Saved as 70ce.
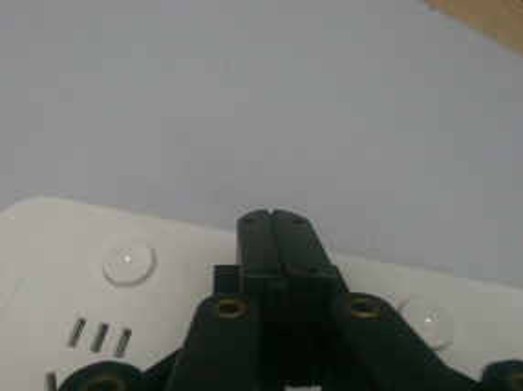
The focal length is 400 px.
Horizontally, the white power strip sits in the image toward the left.
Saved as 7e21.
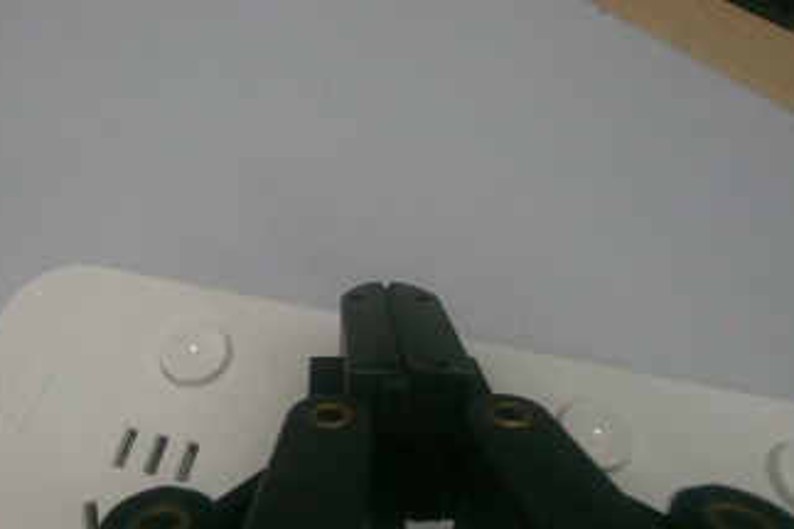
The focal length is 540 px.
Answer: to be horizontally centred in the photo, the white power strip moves right.
